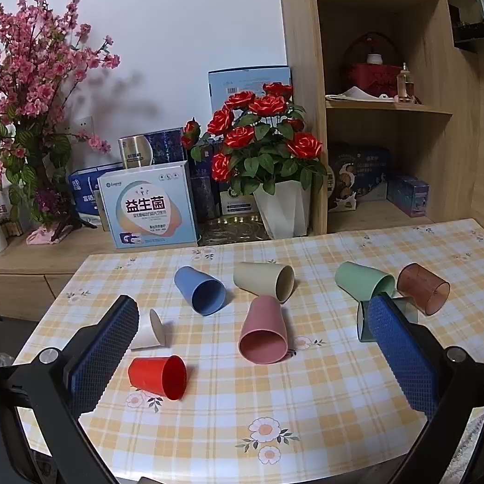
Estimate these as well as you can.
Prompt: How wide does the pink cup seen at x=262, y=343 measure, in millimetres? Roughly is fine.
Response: Best guess: 63 millimetres.

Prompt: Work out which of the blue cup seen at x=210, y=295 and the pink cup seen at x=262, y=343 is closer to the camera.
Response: That would be the pink cup.

